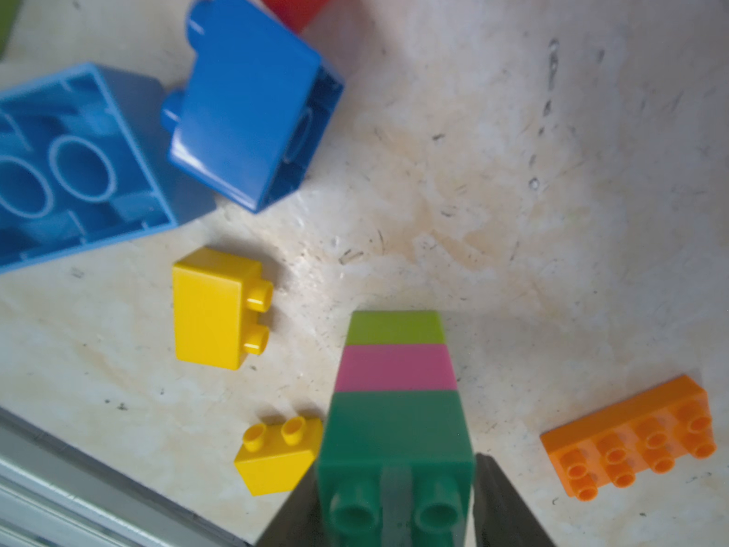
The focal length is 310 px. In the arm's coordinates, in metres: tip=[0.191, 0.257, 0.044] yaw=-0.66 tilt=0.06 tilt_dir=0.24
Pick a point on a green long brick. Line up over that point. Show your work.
Green long brick: pixel (376, 328)
Spot straight below the gripper: (405, 386)
Offset right in the picture ≈ -0.010 m
Offset up in the picture ≈ 0.033 m
Picture right, in the arm's axes = (cos(yaw), sin(yaw)) = (cos(-0.66), sin(-0.66)) = (0.790, -0.613)
Picture up, in the arm's axes = (-sin(yaw), cos(yaw)) = (0.613, 0.790)
Move = offset right × picture right + offset up × picture up = -0.010 × (0.790, -0.613) + 0.033 × (0.613, 0.790) = (0.012, 0.032) m
Target = tip + move = (0.191, 0.257) + (0.012, 0.032) = (0.203, 0.289) m
Distance to move = √(0.012² + 0.032²) = 0.034 m
Already lined up (within 0.02 m)? 0.034 ≥ 0.02, so no
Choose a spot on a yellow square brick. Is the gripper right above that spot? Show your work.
Yellow square brick: pixel (222, 291)
Spot straight below the gripper: (405, 386)
Offset right in the picture ≈ -0.053 m
Offset up in the picture ≈ 0.047 m
Picture right, in the arm's axes = (cos(yaw), sin(yaw)) = (cos(-0.66), sin(-0.66)) = (0.790, -0.613)
Picture up, in the arm's axes = (-sin(yaw), cos(yaw)) = (0.613, 0.790)
Move = offset right × picture right + offset up × picture up = -0.053 × (0.790, -0.613) + 0.047 × (0.613, 0.790) = (-0.013, 0.070) m
Target = tip + move = (0.191, 0.257) + (-0.013, 0.070) = (0.178, 0.327) m
Distance to move = √((-0.013)² + 0.070²) = 0.071 m
Lined up (within 0.02 m)? 0.071 ≥ 0.02, so no
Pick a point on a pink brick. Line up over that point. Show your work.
Pink brick: pixel (376, 366)
Spot straight below the gripper: (405, 386)
Offset right in the picture ≈ -0.009 m
Offset up in the picture ≈ 0.031 m
Picture right, in the arm's axes = (cos(yaw), sin(yaw)) = (cos(-0.66), sin(-0.66)) = (0.790, -0.613)
Picture up, in the arm's axes = (-sin(yaw), cos(yaw)) = (0.613, 0.790)
Move = offset right × picture right + offset up × picture up = -0.009 × (0.790, -0.613) + 0.031 × (0.613, 0.790) = (0.012, 0.030) m
Target = tip + move = (0.191, 0.257) + (0.012, 0.030) = (0.203, 0.287) m
Distance to move = √(0.012² + 0.030²) = 0.032 m
Already lined up (within 0.02 m)? 0.032 ≥ 0.02, so no
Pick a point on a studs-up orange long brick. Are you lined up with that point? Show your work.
Studs-up orange long brick: pixel (651, 428)
Spot straight below the gripper: (405, 386)
Offset right in the picture ≈ 0.096 m
Offset up in the picture ≈ -0.010 m
Picture right, in the arm's axes = (cos(yaw), sin(yaw)) = (cos(-0.66), sin(-0.66)) = (0.790, -0.613)
Picture up, in the arm's axes = (-sin(yaw), cos(yaw)) = (0.613, 0.790)
Move = offset right × picture right + offset up × picture up = 0.096 × (0.790, -0.613) + (-0.010) × (0.613, 0.790) = (0.070, -0.067) m
Target = tip + move = (0.191, 0.257) + (0.070, -0.067) = (0.261, 0.190) m
Distance to move = √(0.070² + (-0.067)²) = 0.097 m
Lined up (within 0.02 m)? 0.097 ≥ 0.02, so no
